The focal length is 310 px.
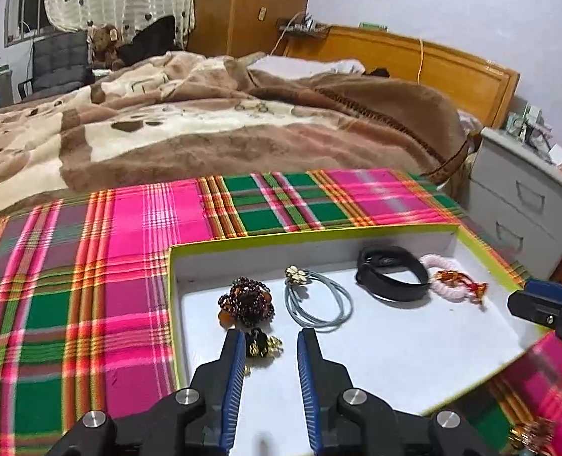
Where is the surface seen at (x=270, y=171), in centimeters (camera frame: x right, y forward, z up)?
(-1.9, 55.6, 10.3)

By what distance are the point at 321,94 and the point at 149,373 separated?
99.4 centimetres

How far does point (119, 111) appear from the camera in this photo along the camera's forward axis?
783mm

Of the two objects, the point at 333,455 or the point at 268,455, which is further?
the point at 268,455

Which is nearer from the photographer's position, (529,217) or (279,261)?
(279,261)

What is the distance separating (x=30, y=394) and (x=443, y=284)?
0.325m

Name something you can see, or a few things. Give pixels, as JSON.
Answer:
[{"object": "dark bead bracelet", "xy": [246, 298]}, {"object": "red knotted cord", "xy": [461, 281]}, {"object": "black band", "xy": [390, 275]}]

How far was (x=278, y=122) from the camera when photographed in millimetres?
789

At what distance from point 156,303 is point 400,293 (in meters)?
0.183

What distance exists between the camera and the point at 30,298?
178 mm

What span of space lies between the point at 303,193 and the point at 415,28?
1.449m

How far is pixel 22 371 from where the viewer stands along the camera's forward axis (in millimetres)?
130

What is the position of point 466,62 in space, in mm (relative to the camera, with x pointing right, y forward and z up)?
(787, 1006, 728)

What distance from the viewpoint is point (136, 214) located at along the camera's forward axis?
0.286 metres

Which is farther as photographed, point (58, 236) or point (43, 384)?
point (58, 236)

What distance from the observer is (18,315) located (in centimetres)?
16.2

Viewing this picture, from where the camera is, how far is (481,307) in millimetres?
235

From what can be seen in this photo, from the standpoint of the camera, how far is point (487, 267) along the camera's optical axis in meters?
0.252
